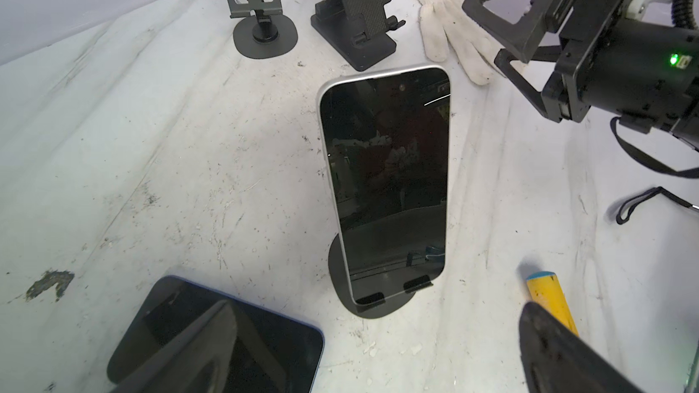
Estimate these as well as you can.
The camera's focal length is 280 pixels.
Euclidean distance to the glove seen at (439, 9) from fingertips = 432 mm.
fingers-to-upright phone vertical offset, tool frame = Up: 6 mm.
the upright phone forward offset from the gripper tips along the gripper's axis = 76 mm.
lateral correction for the upright phone = Right: 6 mm.
